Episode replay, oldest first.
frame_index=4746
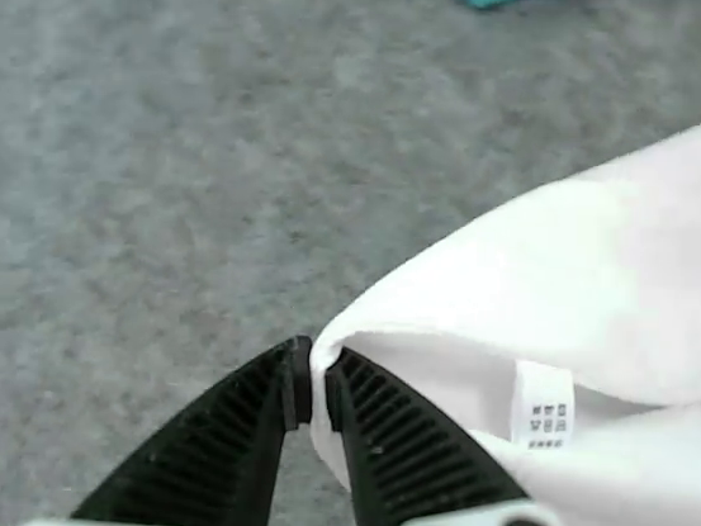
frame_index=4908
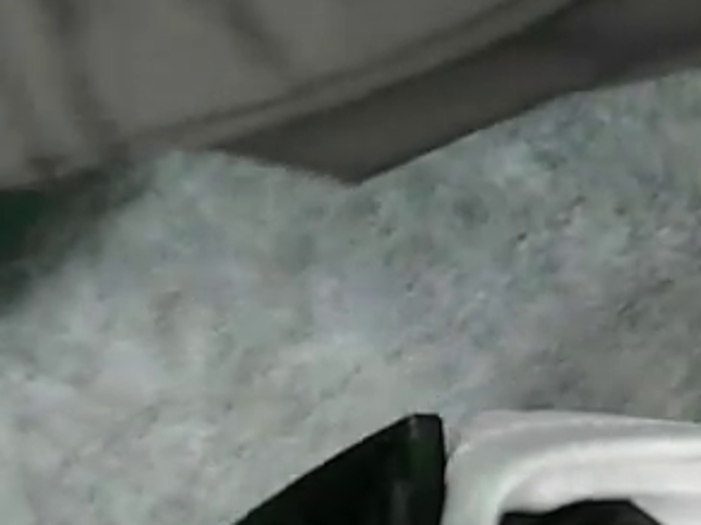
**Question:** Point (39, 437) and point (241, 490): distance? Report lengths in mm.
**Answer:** 28 millimeters

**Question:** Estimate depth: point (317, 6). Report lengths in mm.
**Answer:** 88 millimeters

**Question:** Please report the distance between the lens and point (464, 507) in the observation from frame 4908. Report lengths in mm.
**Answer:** 119 millimeters

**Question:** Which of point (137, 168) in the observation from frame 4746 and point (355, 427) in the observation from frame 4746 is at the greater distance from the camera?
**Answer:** point (137, 168) in the observation from frame 4746

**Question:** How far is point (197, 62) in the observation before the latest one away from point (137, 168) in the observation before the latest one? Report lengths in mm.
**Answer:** 33 millimeters

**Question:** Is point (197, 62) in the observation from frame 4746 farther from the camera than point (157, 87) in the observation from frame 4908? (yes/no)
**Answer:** yes

